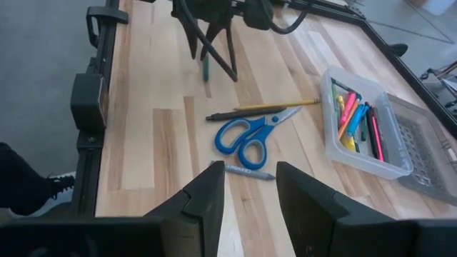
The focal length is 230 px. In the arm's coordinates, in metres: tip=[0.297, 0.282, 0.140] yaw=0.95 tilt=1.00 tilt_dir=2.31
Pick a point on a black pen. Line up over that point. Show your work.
Black pen: at (218, 117)
Where the gripper would land: (188, 234)
Gap right in the picture ≈ 0.026 m
Gap up in the picture ≈ 0.156 m
Picture right, in the arm's axes = (cos(yaw), sin(yaw)) = (cos(0.95), sin(0.95)) = (0.582, 0.813)
Picture up, in the arm's axes = (-sin(yaw), cos(yaw)) = (-0.813, 0.582)
Move = gap right × picture right + gap up × picture up = 0.026 × (0.582, 0.813) + 0.156 × (-0.813, 0.582) = (-0.112, 0.112) m
Target = tip + move = (0.297, 0.282) + (-0.112, 0.112) = (0.185, 0.394) m
Length of the move = √((-0.112)² + 0.112²) = 0.158 m
Lined up before the move (within 0.02 m)? 0.158 ≥ 0.02, so no
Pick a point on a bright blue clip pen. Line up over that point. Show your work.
Bright blue clip pen: at (362, 108)
Where the gripper would land: (188, 234)
Gap right in the picture ≈ 0.309 m
Gap up in the picture ≈ 0.242 m
Picture right, in the arm's axes = (cos(yaw), sin(yaw)) = (cos(0.95), sin(0.95)) = (0.582, 0.813)
Picture up, in the arm's axes = (-sin(yaw), cos(yaw)) = (-0.813, 0.582)
Move = gap right × picture right + gap up × picture up = 0.309 × (0.582, 0.813) + 0.242 × (-0.813, 0.582) = (-0.017, 0.392) m
Target = tip + move = (0.297, 0.282) + (-0.017, 0.392) = (0.280, 0.674) m
Length of the move = √((-0.017)² + 0.392²) = 0.392 m
Lined up before the move (within 0.02 m)? 0.392 ≥ 0.02, so no
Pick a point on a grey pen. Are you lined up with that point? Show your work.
Grey pen: at (232, 168)
Where the gripper would land: (188, 234)
Gap right in the picture ≈ 0.048 m
Gap up in the picture ≈ 0.080 m
Picture right, in the arm's axes = (cos(yaw), sin(yaw)) = (cos(0.95), sin(0.95)) = (0.582, 0.813)
Picture up, in the arm's axes = (-sin(yaw), cos(yaw)) = (-0.813, 0.582)
Move = gap right × picture right + gap up × picture up = 0.048 × (0.582, 0.813) + 0.080 × (-0.813, 0.582) = (-0.037, 0.086) m
Target = tip + move = (0.297, 0.282) + (-0.037, 0.086) = (0.260, 0.368) m
Length of the move = √((-0.037)² + 0.086²) = 0.094 m
Lined up (within 0.02 m)? 0.094 ≥ 0.02, so no
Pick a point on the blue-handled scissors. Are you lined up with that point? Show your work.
Blue-handled scissors: at (260, 126)
Where the gripper would land: (188, 234)
Gap right in the picture ≈ 0.092 m
Gap up in the picture ≈ 0.154 m
Picture right, in the arm's axes = (cos(yaw), sin(yaw)) = (cos(0.95), sin(0.95)) = (0.582, 0.813)
Picture up, in the arm's axes = (-sin(yaw), cos(yaw)) = (-0.813, 0.582)
Move = gap right × picture right + gap up × picture up = 0.092 × (0.582, 0.813) + 0.154 × (-0.813, 0.582) = (-0.072, 0.164) m
Target = tip + move = (0.297, 0.282) + (-0.072, 0.164) = (0.225, 0.446) m
Length of the move = √((-0.072)² + 0.164²) = 0.179 m
Lined up (within 0.02 m)? 0.179 ≥ 0.02, so no
